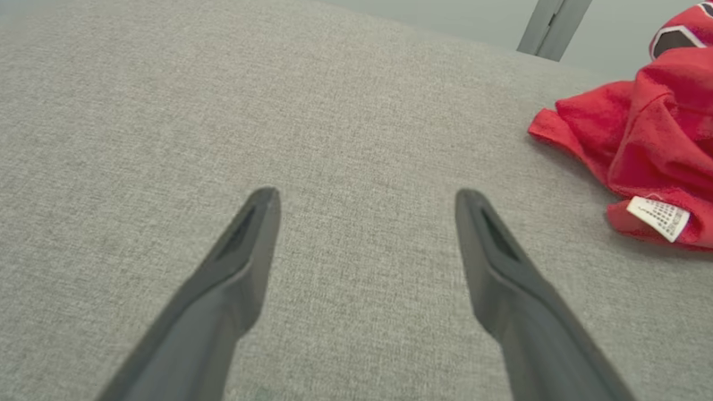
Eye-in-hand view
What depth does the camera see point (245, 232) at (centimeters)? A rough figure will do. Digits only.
9
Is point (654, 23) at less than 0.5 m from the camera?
no
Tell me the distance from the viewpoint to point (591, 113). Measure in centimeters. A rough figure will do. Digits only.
26
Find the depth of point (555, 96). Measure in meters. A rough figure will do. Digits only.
0.34
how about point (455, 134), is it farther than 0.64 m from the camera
no
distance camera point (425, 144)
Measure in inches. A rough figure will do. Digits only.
10
